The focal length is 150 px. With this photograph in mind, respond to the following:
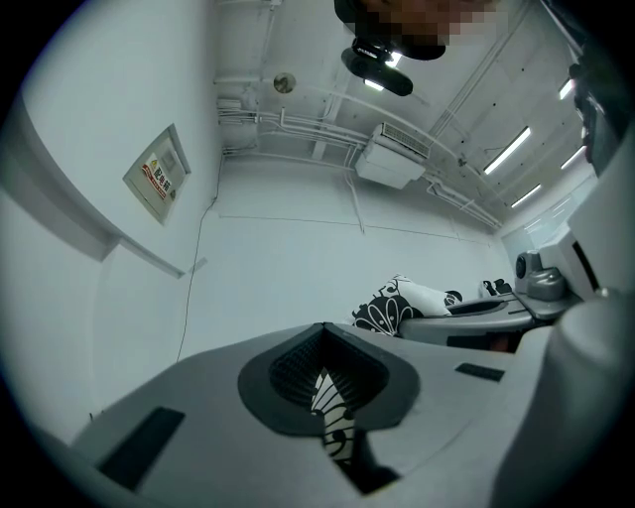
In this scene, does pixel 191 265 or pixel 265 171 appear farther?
pixel 265 171

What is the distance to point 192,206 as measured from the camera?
1120 mm

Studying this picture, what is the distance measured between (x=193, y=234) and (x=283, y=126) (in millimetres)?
1473

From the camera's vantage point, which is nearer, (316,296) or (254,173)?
(316,296)

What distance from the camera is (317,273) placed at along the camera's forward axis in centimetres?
138.3

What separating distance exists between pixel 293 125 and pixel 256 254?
1487 mm

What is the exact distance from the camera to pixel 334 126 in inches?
55.99

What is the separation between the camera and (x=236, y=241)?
127.3 cm

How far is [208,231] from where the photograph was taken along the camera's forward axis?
1222mm

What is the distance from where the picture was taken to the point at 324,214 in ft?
5.542

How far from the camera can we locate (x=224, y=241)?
123.7 centimetres

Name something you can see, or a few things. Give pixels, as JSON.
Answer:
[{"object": "printed cloth", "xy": [332, 422]}]

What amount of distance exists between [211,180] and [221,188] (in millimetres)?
156

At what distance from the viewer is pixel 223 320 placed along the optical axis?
990 mm

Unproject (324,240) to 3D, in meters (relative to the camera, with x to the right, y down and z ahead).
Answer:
(0.057, -0.140, 1.550)

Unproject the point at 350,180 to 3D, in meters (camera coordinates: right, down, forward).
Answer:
(0.474, -1.126, 2.122)

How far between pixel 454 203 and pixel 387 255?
3183 millimetres

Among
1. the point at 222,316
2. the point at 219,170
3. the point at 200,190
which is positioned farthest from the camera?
the point at 219,170
